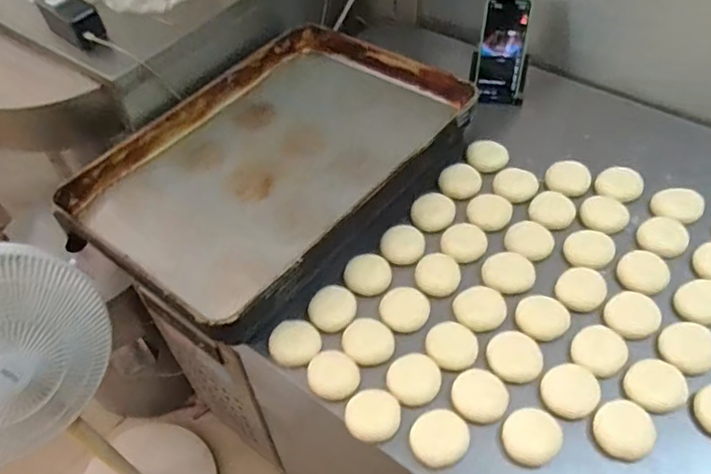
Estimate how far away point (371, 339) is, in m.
0.756
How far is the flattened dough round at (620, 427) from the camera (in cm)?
65.8
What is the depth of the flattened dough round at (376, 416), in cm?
69.9
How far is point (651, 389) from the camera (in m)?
0.673
